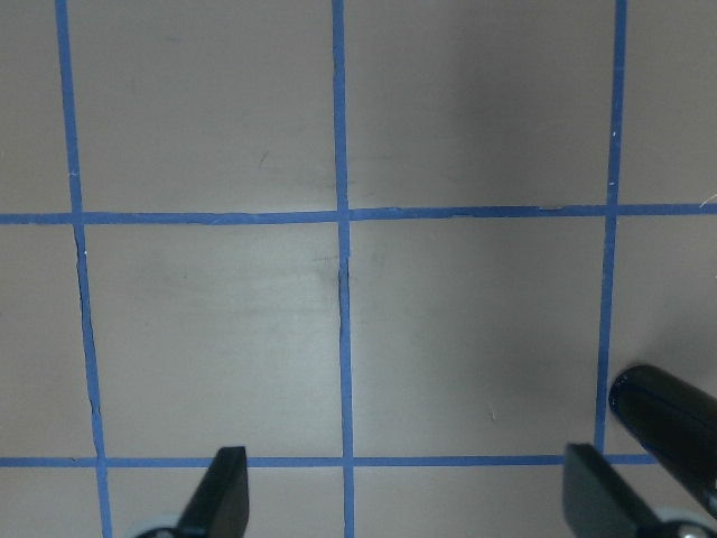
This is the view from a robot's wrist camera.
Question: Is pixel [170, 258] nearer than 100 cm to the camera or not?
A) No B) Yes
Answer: B

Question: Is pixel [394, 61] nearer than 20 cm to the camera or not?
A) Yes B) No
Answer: B

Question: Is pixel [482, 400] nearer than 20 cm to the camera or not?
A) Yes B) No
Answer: B

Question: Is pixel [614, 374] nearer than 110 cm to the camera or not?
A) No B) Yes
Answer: B

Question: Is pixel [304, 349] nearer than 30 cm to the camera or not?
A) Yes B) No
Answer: B

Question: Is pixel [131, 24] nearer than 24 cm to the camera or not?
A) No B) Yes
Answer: A

